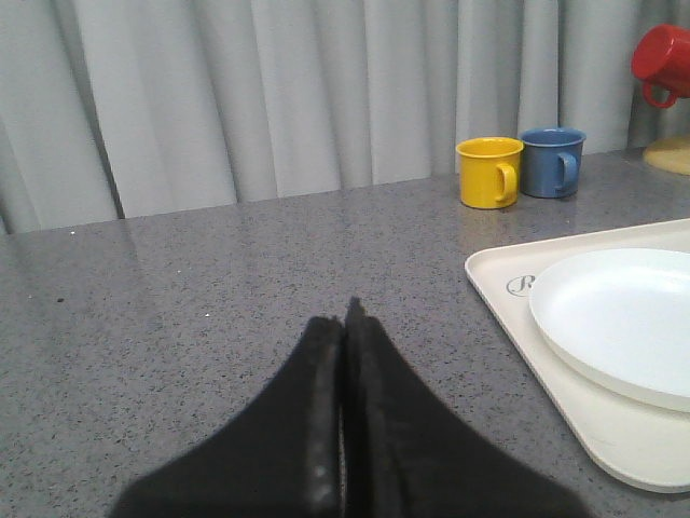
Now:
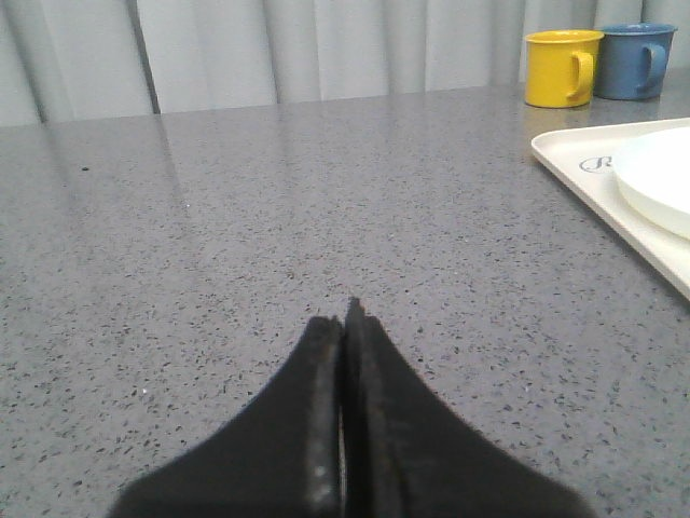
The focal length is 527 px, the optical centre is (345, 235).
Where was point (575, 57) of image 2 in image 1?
[499, 169]
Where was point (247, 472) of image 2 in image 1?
on the gripper
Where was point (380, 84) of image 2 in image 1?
[331, 179]
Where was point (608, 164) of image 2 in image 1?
[530, 285]
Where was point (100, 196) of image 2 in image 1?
[79, 336]
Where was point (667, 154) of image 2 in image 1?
[577, 279]
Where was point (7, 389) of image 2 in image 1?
out of view
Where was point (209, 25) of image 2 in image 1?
[170, 137]
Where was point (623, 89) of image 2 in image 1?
[544, 188]
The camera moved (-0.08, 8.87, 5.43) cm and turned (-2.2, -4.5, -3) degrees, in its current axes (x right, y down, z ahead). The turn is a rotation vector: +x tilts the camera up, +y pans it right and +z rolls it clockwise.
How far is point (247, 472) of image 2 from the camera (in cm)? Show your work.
Match in image 1: it moves with the camera, so can't triangulate
Estimated depth: about 6.2 cm
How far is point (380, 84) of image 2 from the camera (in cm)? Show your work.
Match in image 1: (331, 179)
Lens distortion: small
Corrected for the turn = (331, 179) rotated by (2.2, 4.5, 3) degrees = (376, 159)
Parallax in y = 159 - 84 = 75 px
Pixels from centre = 159 - 235 = -76 px
Depth = (focal length * move down - pixels from centre * move ahead) / parallax = (527 * 8.87 - (-76) * 5.43) / 75 = (4674.49 - (-412.68)) / 75 = 5087.17 / 75 = 67.8 cm
